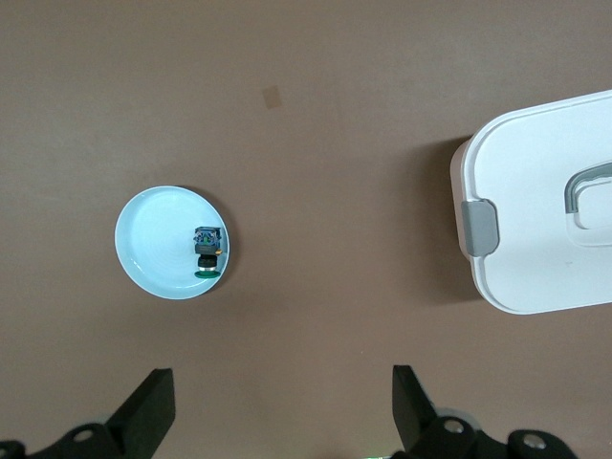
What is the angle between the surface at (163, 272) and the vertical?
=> 90°
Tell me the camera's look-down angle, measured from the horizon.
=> 78°
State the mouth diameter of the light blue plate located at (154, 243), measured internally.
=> 172 millimeters
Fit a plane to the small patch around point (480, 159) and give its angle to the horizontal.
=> 2°
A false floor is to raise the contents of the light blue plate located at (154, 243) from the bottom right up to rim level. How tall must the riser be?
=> 14 millimeters
